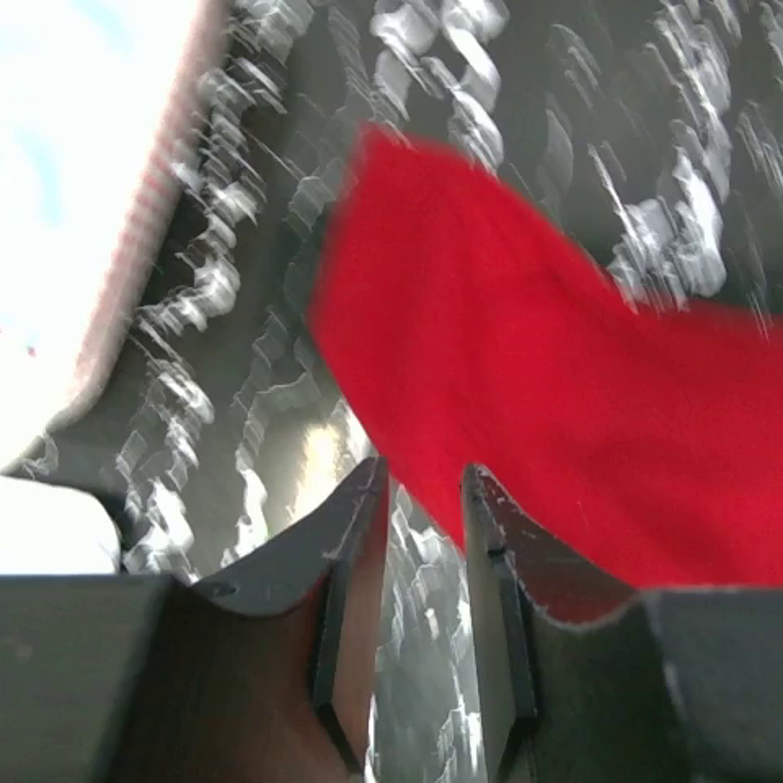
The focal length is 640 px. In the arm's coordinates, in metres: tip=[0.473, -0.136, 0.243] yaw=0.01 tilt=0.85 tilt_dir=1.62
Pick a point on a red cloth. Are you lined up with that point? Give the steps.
Red cloth: at (697, 452)
Going straight down, the gripper lands at: (445, 426)
Gap right in the picture ≈ 0.144 m
Gap up in the picture ≈ -0.013 m
Picture right, in the arm's axes = (cos(yaw), sin(yaw)) = (cos(0.01), sin(0.01)) = (1.000, 0.010)
Picture up, in the arm's axes = (-sin(yaw), cos(yaw)) = (-0.010, 1.000)
Move = gap right · picture right + gap up · picture up = 0.144 · (1.000, 0.010) + (-0.013) · (-0.010, 1.000) = (0.144, -0.012) m
Target = tip + move = (0.473, -0.136) + (0.144, -0.012) = (0.617, -0.148) m
Length of the move = √(0.144² + (-0.012)²) = 0.144 m
Lined up (within 0.02 m)? 0.144 ≥ 0.02, so no
